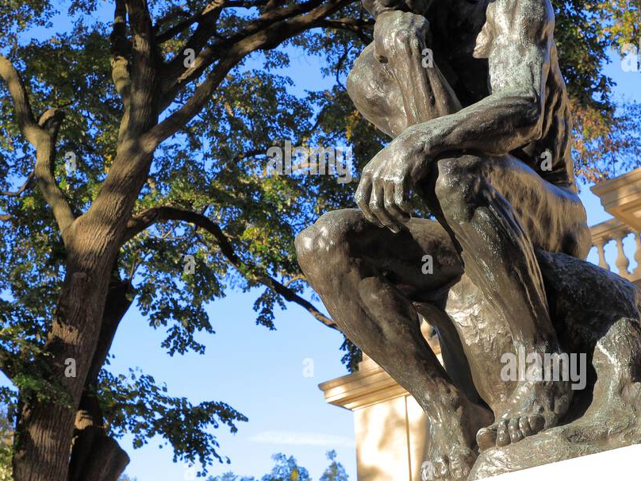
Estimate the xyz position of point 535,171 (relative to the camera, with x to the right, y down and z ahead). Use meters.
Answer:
(0.77, -0.25, 3.94)

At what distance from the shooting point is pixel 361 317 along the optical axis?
3.56 meters

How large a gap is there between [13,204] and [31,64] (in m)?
2.14

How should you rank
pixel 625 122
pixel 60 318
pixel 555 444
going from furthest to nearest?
pixel 625 122 > pixel 60 318 > pixel 555 444

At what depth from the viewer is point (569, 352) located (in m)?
3.43

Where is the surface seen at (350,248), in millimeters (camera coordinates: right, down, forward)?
(95, 24, 3518)

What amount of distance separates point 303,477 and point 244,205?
23.0 metres

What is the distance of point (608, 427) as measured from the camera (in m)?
3.13

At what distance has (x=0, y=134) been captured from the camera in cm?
1653

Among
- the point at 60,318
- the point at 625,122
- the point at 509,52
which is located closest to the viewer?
the point at 509,52

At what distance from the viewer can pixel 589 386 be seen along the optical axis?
11.1ft

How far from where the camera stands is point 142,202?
16542mm

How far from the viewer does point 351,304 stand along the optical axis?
3.54 meters

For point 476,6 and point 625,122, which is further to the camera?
point 625,122

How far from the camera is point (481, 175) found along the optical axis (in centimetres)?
326

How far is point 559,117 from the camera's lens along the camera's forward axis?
4018 mm

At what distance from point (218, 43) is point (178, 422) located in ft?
17.5

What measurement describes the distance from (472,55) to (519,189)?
65 cm

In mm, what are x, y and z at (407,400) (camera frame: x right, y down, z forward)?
(1303, 2396, 16599)

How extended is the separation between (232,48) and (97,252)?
11.8 ft

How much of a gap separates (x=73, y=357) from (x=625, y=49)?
776 centimetres

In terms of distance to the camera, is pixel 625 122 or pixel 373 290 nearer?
pixel 373 290
